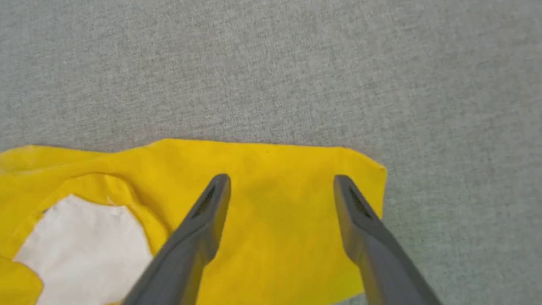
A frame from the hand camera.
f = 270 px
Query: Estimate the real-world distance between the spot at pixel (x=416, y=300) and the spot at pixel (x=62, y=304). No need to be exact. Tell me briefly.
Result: 14 cm or so.
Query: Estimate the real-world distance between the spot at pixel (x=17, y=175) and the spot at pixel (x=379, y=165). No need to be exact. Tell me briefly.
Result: 16 cm or so.
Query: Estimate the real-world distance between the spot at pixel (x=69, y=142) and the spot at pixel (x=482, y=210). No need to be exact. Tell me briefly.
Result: 19 cm or so.
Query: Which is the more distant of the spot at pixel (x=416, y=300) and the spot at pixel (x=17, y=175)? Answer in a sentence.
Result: I think the spot at pixel (x=17, y=175).
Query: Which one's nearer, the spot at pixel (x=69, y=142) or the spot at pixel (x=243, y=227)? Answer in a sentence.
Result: The spot at pixel (x=243, y=227) is the nearer one.
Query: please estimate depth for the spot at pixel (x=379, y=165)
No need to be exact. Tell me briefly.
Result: 11 cm.
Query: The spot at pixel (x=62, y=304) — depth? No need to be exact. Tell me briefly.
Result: 11 cm from the camera.
